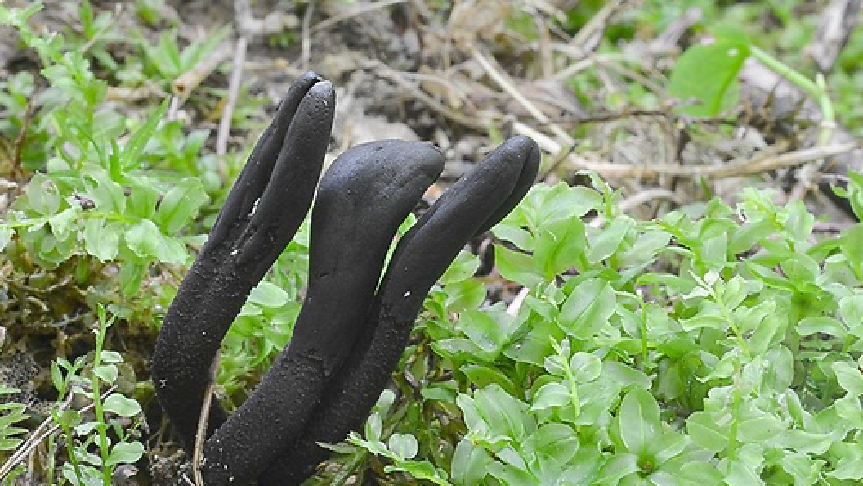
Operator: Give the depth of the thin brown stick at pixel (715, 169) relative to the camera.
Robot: The depth is 34.0 centimeters.
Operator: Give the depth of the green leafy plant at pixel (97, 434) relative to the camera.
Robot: The depth is 23.2 centimeters.
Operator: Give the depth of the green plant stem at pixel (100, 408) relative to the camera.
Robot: The depth is 21.7 centimeters.
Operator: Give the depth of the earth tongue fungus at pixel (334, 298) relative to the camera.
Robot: The depth is 21.8 centimeters.
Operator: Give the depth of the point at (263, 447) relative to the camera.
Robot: The depth is 22.7 centimeters.
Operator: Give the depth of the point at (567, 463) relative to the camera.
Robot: The depth is 21.0 centimeters.
